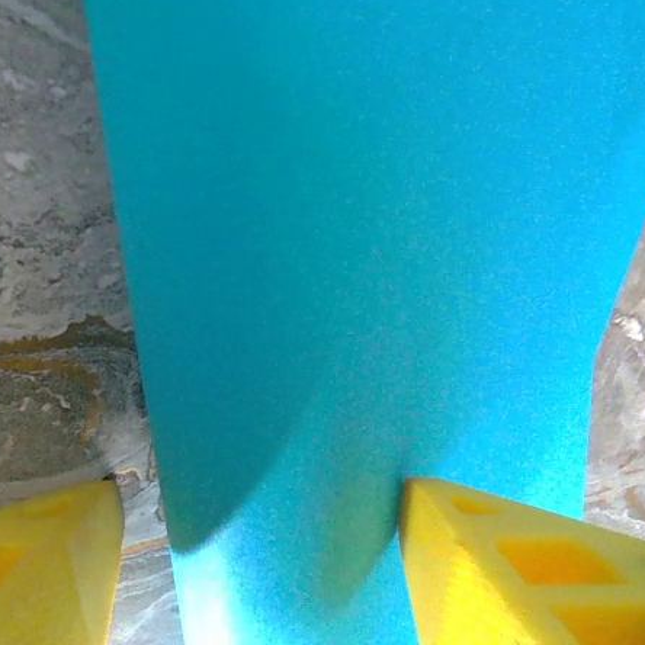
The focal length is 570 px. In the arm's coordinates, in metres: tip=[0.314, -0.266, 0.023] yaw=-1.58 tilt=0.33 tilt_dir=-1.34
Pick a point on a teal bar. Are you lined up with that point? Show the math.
Teal bar: pixel (390, 157)
Going straight down, the gripper lands at: (257, 511)
Error right in the image ~ 0.017 m
Error up in the image ~ 0.056 m
Image right, in the arm's axes = (cos(yaw), sin(yaw)) = (cos(-1.58), sin(-1.58)) = (-0.009, -1.000)
Image up, in the arm's axes = (-sin(yaw), cos(yaw)) = (1.000, -0.009)
Move = error right * image right + error up * image up = 0.017 * (-0.009, -1.000) + 0.056 * (1.000, -0.009) = (0.056, -0.018) m
New position = tip + move = (0.314, -0.266) + (0.056, -0.018) = (0.370, -0.284) m
Length of the move = sqrt(0.056**2 + (-0.018)**2) = 0.059 m
Lined up (within 0.02 m)? 0.059 >= 0.02, so no
